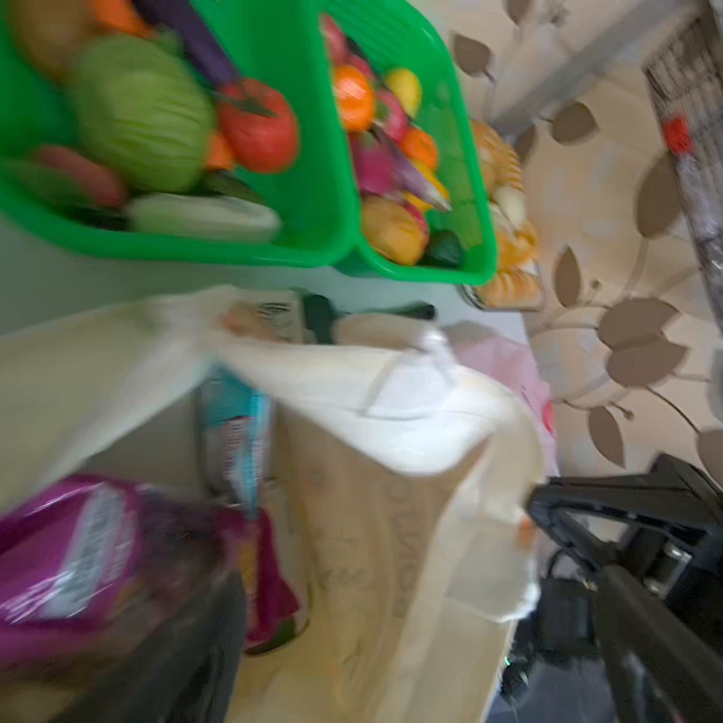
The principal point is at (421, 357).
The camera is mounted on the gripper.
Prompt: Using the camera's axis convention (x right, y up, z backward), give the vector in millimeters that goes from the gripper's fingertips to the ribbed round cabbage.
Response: (-196, 217, -190)

